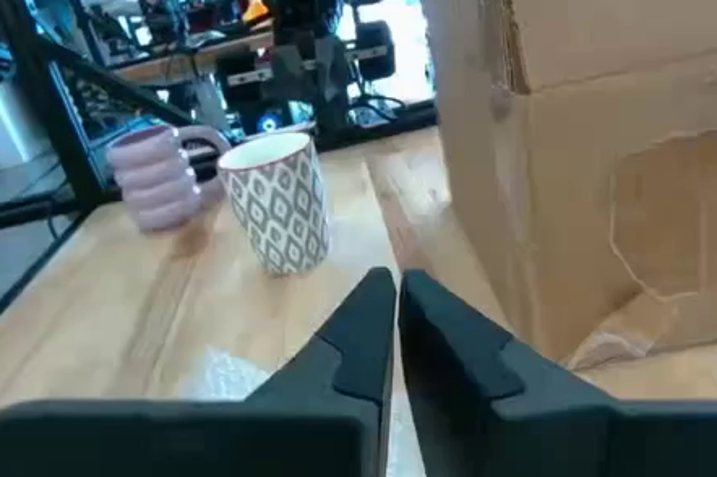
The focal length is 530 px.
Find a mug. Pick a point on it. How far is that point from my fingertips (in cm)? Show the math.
Where the fingertips would meet: pixel (410, 299), depth ≈ 10.9 cm
Mug: pixel (163, 193), depth ≈ 54.5 cm
Forward = object depth - fingertip depth = 54.5 - 10.9 = 43.6 cm
Right of the fingertips ≈ -21.4 cm
Down from the fingertips ≈ -3.5 cm
Straight-line distance = sqrt(forward^2 + right^2 + down^2) = sqrt(43.6^2 + (-21.4)^2 + (-3.5)^2) = 48.7 cm
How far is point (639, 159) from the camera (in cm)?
22.8
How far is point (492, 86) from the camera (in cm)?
25.4
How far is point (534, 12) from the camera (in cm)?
21.1
